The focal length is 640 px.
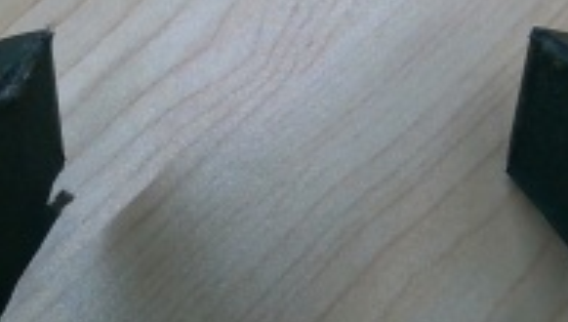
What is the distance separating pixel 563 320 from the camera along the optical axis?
0.097 meters

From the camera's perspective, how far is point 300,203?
0.356 feet

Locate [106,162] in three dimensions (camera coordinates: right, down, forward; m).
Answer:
(-0.033, 0.000, 0.116)

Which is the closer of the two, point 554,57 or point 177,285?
point 554,57

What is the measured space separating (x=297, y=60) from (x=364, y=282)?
0.042 meters

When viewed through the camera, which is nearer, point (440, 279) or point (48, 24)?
point (440, 279)

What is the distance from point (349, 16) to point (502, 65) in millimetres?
29

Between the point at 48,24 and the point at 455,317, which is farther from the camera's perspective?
the point at 48,24

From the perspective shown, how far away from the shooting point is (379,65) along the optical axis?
0.116 m

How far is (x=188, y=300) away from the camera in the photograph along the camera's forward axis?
10.5 cm

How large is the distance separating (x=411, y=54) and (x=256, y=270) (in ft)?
0.156

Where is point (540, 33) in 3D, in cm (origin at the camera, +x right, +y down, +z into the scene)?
(3.4, -1.7, 8.6)

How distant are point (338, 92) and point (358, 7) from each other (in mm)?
19

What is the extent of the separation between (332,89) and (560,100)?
43 millimetres

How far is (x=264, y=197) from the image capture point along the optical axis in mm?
110

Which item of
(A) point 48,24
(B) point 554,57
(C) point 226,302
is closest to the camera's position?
(B) point 554,57

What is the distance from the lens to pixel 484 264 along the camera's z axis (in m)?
0.101

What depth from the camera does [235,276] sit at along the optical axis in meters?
0.105

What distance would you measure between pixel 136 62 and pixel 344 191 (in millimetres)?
48

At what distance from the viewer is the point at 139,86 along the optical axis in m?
0.121

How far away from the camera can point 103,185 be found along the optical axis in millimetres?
114

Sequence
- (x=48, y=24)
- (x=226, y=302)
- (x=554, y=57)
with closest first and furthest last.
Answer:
(x=554, y=57) < (x=226, y=302) < (x=48, y=24)

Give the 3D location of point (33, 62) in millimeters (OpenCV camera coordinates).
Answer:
(-32, -12, 78)
